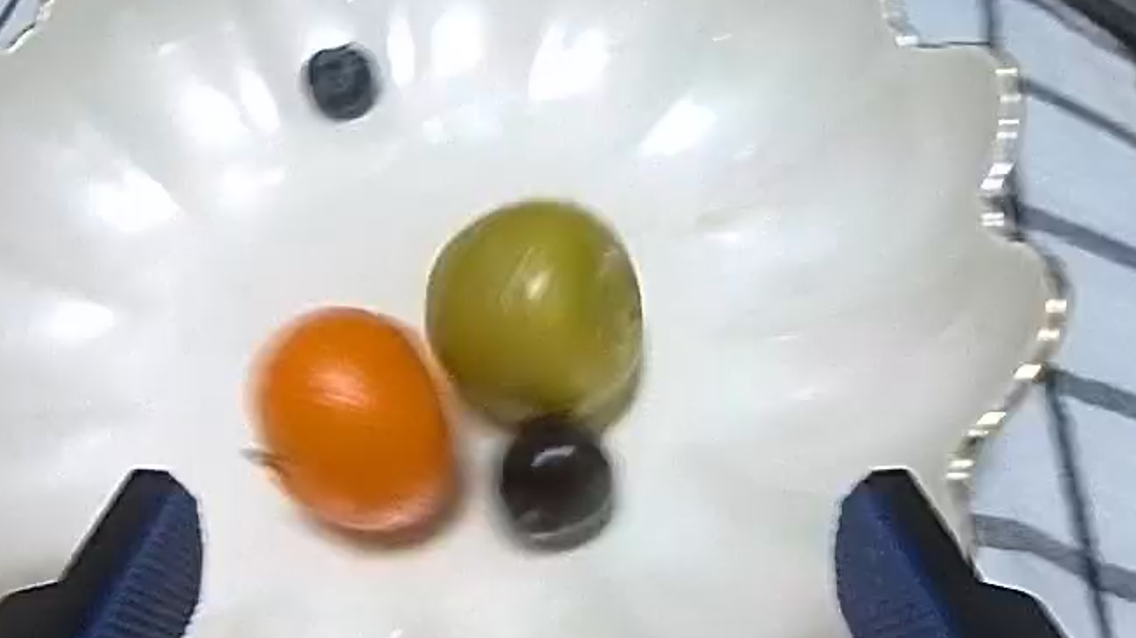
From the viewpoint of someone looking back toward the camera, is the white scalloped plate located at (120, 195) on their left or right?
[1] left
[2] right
2

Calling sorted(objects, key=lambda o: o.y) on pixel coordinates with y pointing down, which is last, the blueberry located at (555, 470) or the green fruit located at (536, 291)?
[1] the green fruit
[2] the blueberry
2

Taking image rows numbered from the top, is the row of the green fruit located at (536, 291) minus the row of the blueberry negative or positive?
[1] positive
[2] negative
2

